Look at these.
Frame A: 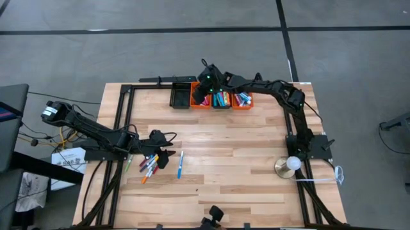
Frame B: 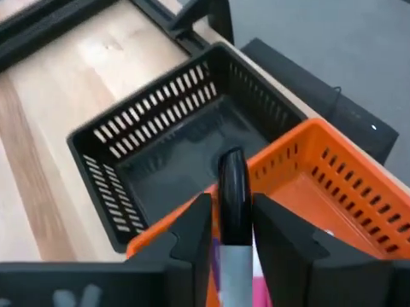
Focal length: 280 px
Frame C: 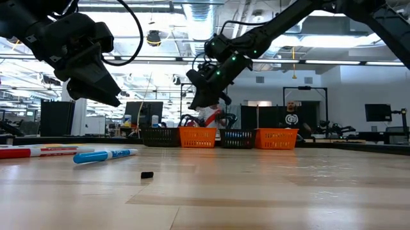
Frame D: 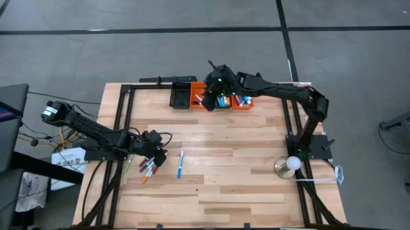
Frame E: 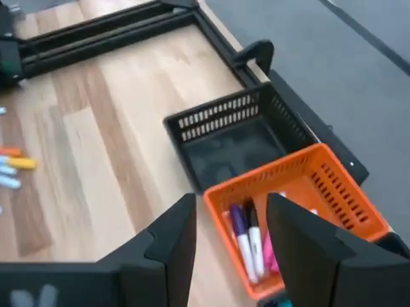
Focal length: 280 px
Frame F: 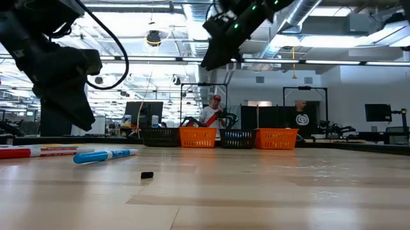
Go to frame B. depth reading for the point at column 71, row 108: 31.3 cm
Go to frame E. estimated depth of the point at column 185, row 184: 35.5 cm
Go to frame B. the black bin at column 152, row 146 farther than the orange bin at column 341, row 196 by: 6.7 cm
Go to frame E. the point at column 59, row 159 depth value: 37.7 cm
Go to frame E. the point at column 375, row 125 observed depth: 138.6 cm
